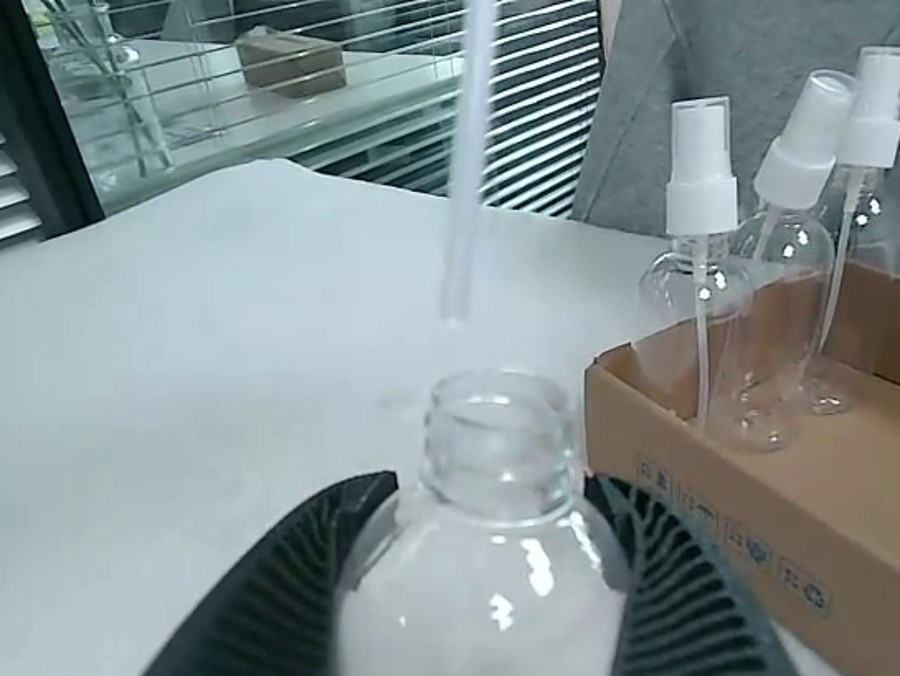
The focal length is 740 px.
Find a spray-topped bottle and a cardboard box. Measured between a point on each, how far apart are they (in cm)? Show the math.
Spray-topped bottle: pixel (786, 243), depth ≈ 29.1 cm
Cardboard box: pixel (874, 496), depth ≈ 30.1 cm
Difference across the image ≈ 10.7 cm
Depth difference = 30.1 − 29.1 = 1.0 cm
Distance = √(difference across the image² + depth difference²) = √(10.7² + 1.0²) = 10.7 cm
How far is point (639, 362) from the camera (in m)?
0.292
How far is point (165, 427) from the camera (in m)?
0.379
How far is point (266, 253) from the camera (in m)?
0.571
